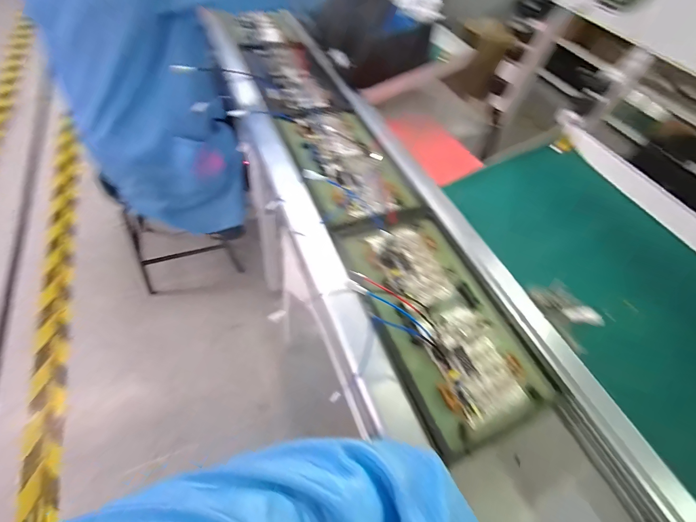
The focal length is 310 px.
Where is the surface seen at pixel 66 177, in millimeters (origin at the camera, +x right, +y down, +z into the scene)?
(-1299, -383, 1444)

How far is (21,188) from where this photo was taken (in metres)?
1.473

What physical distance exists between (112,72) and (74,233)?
932 mm

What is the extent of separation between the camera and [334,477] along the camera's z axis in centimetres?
22.0

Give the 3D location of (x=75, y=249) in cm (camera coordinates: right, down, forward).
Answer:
(-111.2, -4.5, 127.8)

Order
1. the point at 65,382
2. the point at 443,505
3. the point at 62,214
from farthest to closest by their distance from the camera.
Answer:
the point at 62,214
the point at 65,382
the point at 443,505

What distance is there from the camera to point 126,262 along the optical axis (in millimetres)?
1211

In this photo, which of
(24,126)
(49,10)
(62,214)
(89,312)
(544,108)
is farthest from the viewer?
(24,126)

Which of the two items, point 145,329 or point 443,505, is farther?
point 145,329

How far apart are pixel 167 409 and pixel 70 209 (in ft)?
3.318

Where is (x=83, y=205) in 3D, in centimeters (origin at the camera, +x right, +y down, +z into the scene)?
(-117.4, -24.5, 139.3)

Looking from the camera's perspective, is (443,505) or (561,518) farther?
(561,518)

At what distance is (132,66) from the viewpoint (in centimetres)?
69.9

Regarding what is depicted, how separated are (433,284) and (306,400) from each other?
2.335 feet

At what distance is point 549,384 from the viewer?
0.407 metres

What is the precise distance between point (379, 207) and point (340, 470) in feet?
1.318

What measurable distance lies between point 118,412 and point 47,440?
7.09 inches

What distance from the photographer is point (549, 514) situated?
39.7 centimetres

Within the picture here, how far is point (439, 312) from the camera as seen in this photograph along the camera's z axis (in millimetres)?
446

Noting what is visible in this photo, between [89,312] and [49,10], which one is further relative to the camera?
[89,312]

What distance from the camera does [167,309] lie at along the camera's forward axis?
1.196 metres

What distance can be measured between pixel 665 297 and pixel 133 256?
158.6 cm

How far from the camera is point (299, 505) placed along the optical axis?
0.197 meters
